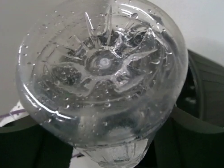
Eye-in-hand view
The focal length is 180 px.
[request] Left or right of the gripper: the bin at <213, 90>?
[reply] right
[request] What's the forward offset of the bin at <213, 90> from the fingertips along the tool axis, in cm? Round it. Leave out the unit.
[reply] 7
